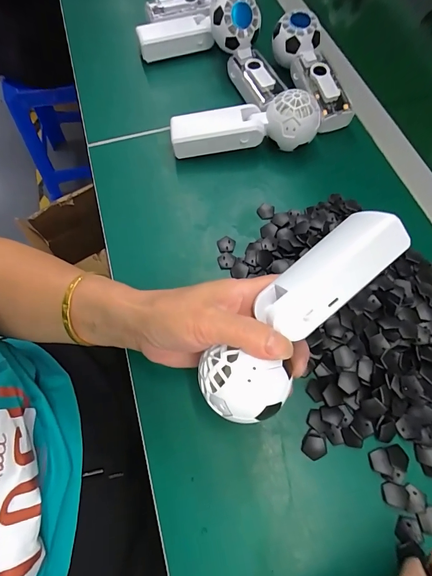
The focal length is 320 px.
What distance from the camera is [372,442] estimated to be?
26.4 cm

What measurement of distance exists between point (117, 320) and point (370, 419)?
0.222 m

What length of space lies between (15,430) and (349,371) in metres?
0.256

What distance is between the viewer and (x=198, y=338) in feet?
0.661

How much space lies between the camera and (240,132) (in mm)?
366

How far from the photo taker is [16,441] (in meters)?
0.206

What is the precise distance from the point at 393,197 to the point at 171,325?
317 mm

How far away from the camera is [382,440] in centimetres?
26.5

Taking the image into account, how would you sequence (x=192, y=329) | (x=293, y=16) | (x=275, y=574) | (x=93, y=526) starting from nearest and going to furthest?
(x=192, y=329)
(x=275, y=574)
(x=93, y=526)
(x=293, y=16)

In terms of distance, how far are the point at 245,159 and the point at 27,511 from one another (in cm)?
38.8

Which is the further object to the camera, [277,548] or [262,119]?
[262,119]

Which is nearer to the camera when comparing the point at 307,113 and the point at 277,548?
the point at 277,548

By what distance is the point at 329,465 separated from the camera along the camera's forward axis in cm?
26.0

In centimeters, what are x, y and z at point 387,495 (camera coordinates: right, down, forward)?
(13.3, 16.1, 24.9)

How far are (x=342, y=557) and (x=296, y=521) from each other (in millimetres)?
38

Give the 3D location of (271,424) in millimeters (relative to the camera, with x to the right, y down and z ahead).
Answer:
(47, 115, 271)

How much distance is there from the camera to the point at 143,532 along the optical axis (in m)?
0.343

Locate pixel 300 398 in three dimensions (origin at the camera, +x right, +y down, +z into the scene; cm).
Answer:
(7.4, 9.6, 27.9)

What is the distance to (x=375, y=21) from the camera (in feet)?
1.987

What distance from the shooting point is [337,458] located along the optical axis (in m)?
0.261

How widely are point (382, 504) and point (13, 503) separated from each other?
0.262m

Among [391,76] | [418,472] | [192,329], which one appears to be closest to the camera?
[192,329]

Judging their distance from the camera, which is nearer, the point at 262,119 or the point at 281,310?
the point at 281,310
